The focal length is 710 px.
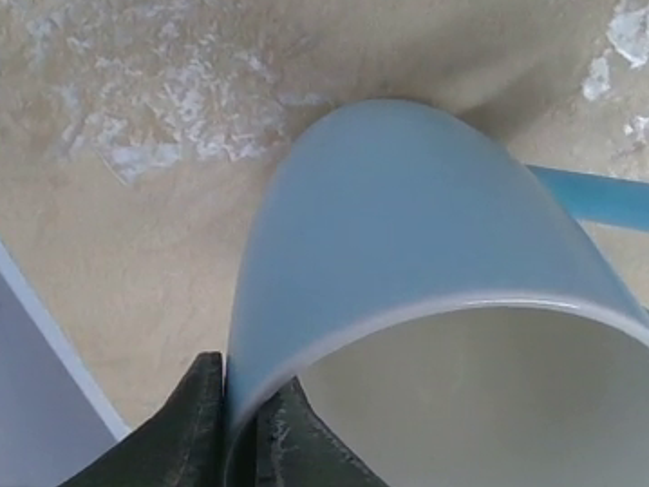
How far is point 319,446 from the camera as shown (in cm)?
9.2

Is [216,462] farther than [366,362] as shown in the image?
No

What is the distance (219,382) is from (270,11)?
0.112 meters

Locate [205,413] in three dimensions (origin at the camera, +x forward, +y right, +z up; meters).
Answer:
(0.105, -0.018, -0.026)

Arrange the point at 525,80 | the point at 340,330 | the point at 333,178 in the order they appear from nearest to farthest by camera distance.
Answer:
the point at 340,330, the point at 333,178, the point at 525,80

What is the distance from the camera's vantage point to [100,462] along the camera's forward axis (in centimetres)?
8.6

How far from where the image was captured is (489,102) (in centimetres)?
20.0

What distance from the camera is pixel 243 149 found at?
0.688 feet

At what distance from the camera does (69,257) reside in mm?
230

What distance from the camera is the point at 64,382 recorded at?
0.846 ft

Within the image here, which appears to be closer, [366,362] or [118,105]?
[366,362]

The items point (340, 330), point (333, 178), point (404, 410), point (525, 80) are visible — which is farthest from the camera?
point (525, 80)

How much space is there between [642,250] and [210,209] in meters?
0.133

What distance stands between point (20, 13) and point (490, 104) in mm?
135

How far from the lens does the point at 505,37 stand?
192mm

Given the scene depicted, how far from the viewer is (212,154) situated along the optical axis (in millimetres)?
211

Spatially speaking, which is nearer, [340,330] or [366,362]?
[340,330]

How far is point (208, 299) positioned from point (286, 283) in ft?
0.384

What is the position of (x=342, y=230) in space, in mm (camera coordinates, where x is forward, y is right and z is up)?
(126, 3, 2)

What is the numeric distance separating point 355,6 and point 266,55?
2.8 cm

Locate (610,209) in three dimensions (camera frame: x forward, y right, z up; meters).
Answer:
(0.166, 0.066, 0.008)

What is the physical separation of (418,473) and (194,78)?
122 mm

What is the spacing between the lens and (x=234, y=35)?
0.195 metres
